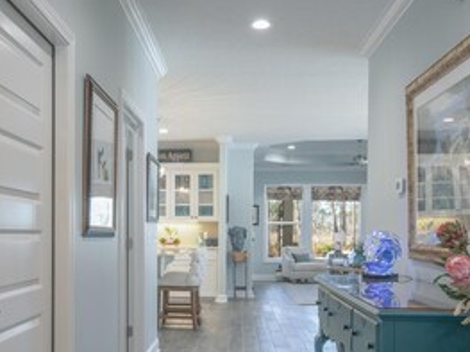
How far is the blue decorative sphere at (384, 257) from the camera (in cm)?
304.7
